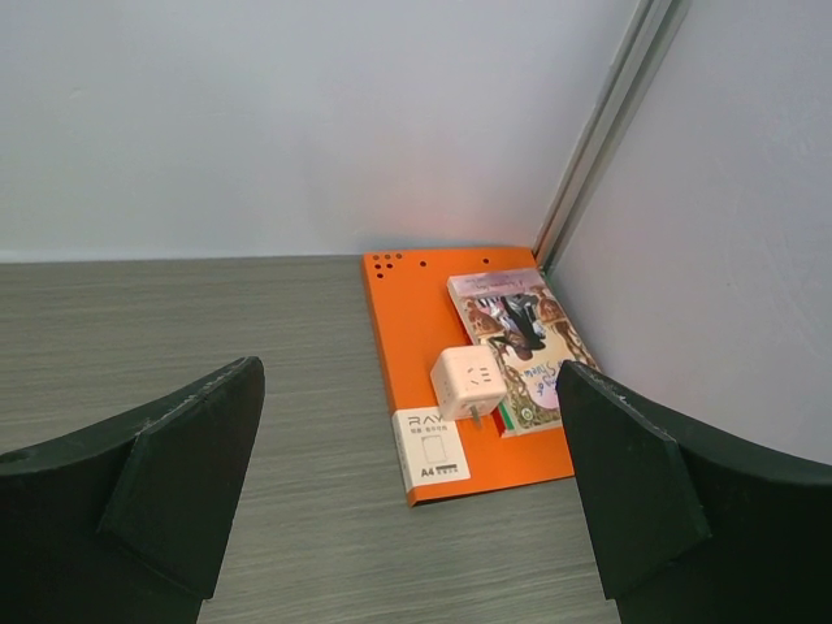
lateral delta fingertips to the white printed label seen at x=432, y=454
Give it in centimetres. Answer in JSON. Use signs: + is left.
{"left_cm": -1.6}

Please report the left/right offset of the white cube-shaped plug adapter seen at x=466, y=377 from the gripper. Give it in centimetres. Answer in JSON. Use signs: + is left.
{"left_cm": -4.9}

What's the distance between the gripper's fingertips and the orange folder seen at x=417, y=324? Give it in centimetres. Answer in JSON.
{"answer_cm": 44.4}

